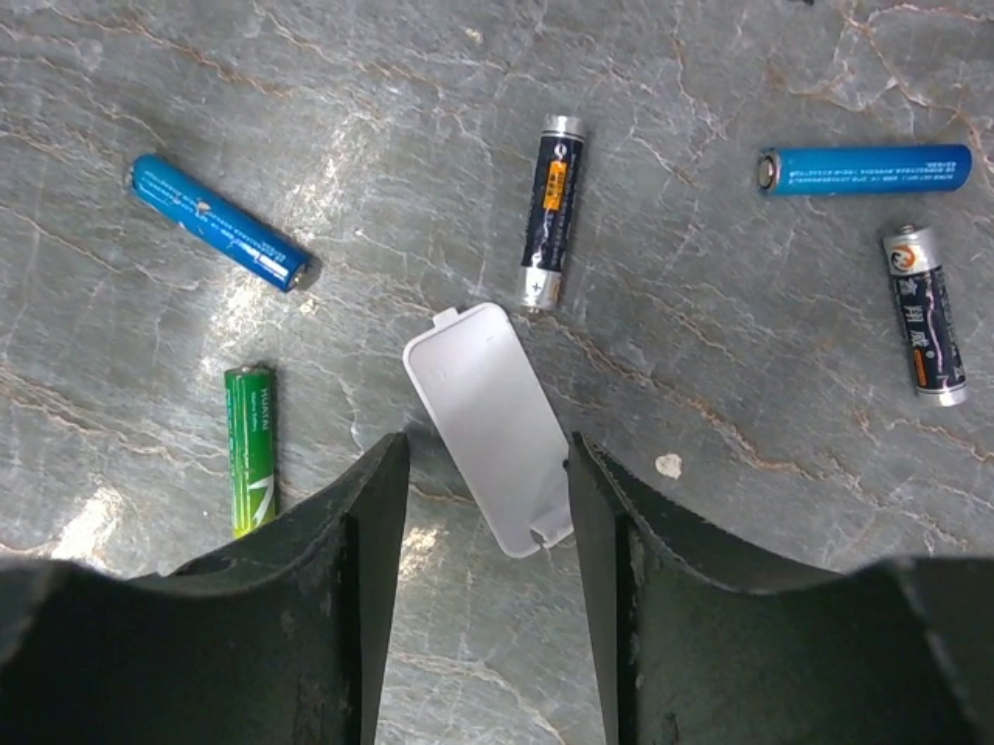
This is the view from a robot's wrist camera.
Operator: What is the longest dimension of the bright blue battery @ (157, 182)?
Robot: 43 millimetres
